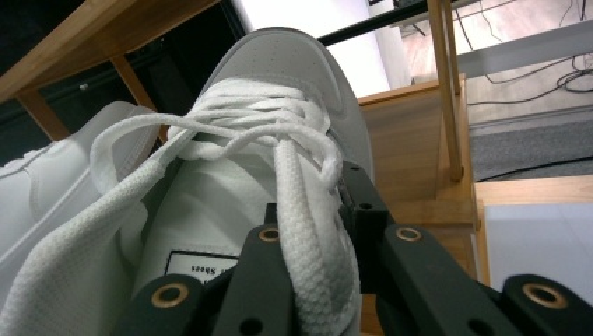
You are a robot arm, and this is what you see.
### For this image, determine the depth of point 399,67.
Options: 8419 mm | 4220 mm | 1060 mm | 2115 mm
2115 mm

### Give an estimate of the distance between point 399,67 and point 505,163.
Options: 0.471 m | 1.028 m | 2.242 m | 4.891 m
1.028 m

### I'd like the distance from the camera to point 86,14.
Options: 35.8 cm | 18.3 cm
18.3 cm

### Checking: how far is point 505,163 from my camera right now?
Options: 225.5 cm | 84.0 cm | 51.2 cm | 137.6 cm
137.6 cm

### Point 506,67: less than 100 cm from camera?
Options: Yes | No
No

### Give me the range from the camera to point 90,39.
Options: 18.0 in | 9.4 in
9.4 in

